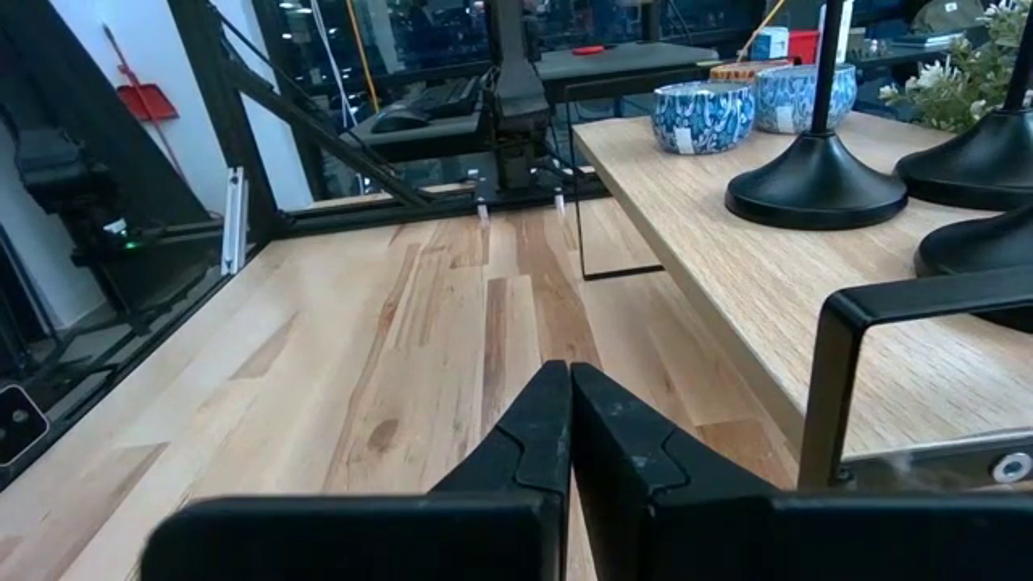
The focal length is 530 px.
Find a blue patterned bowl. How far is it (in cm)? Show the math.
Position in the image: (701, 110)
Opposite edges: (652, 117), (752, 117)
Size in the image = 752 - 652 = 100 px
True size ≈ 6.2 cm
Depth = focal length * true size / size in the image = 530 * 6.2 / 100 = 32.9 cm
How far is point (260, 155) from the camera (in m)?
0.716
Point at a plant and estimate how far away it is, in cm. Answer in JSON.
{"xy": [956, 91], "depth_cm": 28.8}
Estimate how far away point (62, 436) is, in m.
0.386
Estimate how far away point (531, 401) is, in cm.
8.4
